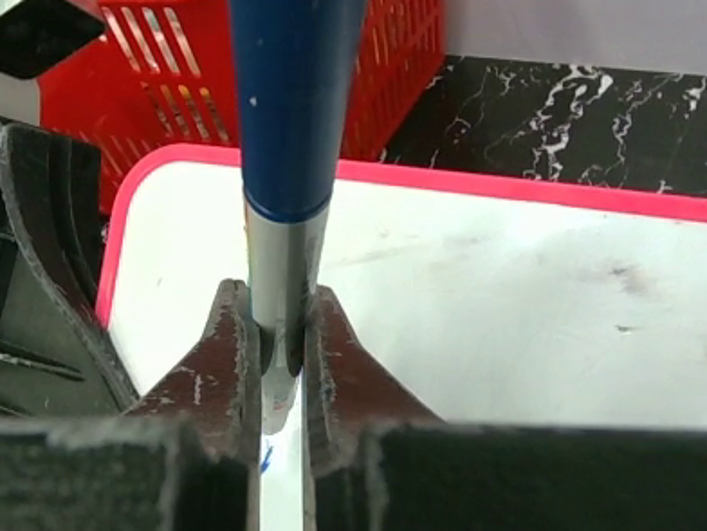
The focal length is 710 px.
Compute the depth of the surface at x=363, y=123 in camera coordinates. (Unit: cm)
51.0
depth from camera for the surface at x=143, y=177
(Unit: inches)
9.1
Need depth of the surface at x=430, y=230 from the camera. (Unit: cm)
19.8
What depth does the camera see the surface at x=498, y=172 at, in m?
0.511
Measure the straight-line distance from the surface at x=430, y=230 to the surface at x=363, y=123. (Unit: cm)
32.6
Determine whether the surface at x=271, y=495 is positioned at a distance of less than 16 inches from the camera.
yes
